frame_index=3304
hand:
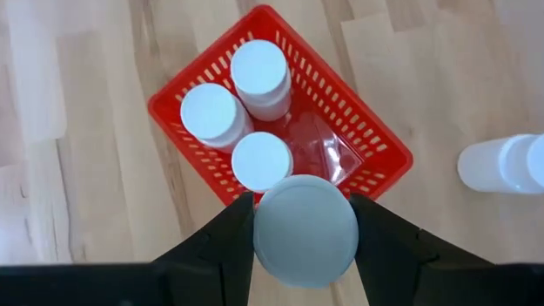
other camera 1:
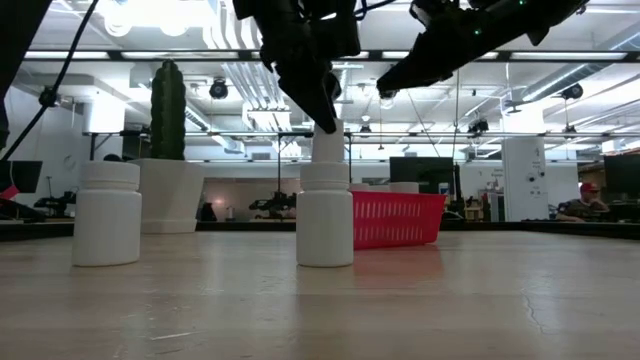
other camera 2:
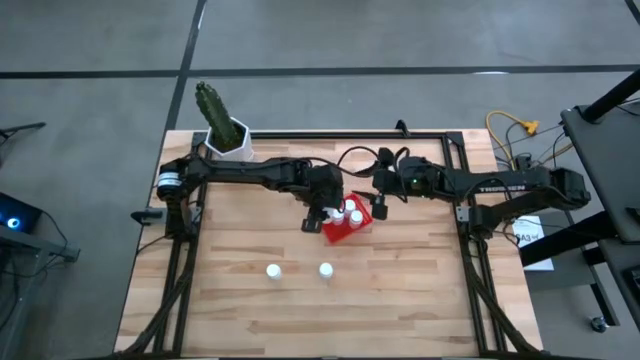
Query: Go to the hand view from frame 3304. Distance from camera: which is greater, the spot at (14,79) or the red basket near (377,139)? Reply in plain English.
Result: The spot at (14,79) is the farther one.
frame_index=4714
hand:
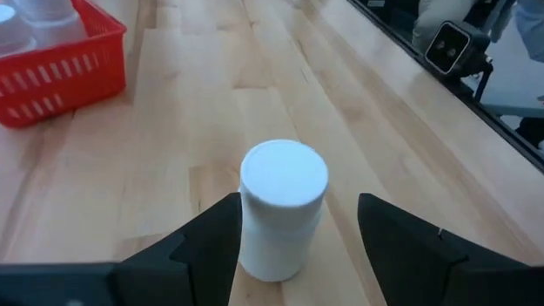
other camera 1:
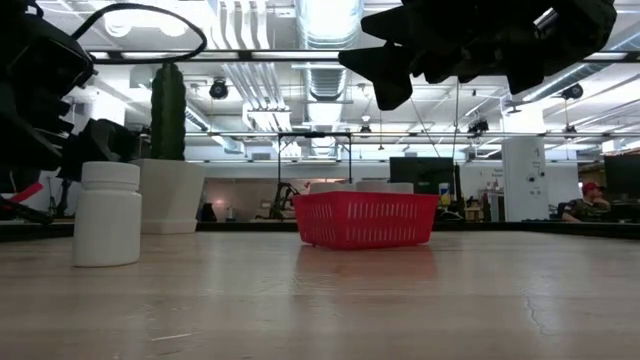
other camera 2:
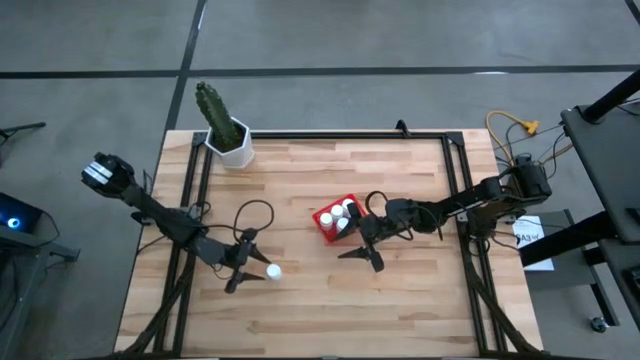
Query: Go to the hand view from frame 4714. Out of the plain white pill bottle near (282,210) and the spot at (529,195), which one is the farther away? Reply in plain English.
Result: The spot at (529,195), it's more distant.
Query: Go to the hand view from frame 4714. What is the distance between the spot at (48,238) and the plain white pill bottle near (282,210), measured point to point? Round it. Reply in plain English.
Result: 0.14 meters
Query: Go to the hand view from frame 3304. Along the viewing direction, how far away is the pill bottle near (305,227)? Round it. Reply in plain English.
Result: Roughly 0.09 meters.
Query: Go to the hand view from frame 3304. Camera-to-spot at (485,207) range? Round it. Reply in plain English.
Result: About 0.23 meters from the camera.
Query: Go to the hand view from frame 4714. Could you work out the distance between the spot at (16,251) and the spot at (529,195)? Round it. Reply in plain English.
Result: Around 0.34 meters.
